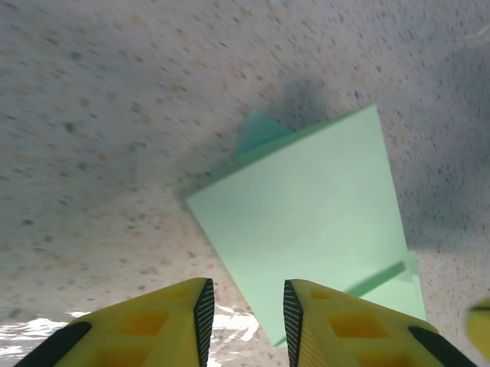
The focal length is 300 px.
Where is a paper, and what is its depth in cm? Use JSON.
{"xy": [310, 213], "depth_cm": 14.4}
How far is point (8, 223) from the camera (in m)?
0.111
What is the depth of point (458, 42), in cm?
22.4
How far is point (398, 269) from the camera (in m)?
0.170
